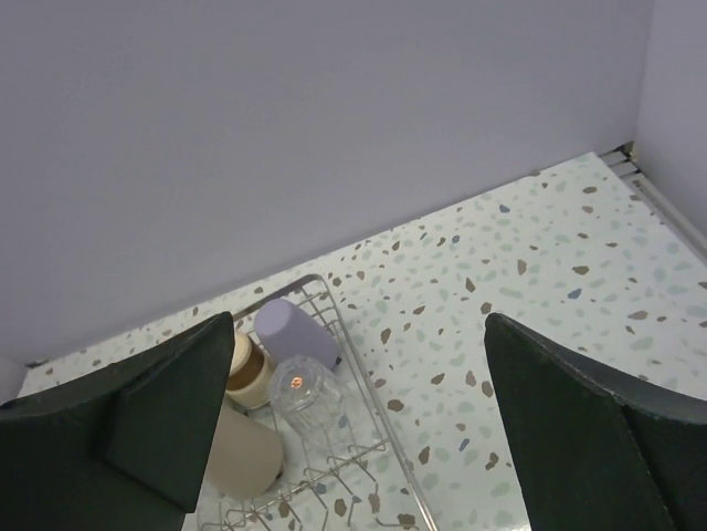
is the beige tumbler @ (246, 456) on the right or left of the robot hand in this shot?
A. right B. left
Answer: B. left
In the photo, does the beige tumbler @ (246, 456) lie right or left of the dish rack @ (357, 486)?
A. right B. left
Answer: B. left
i'm wondering: would 0.03 m forward take the fingertips past the beige tumbler @ (246, 456)?
A. No B. Yes
Answer: A. No
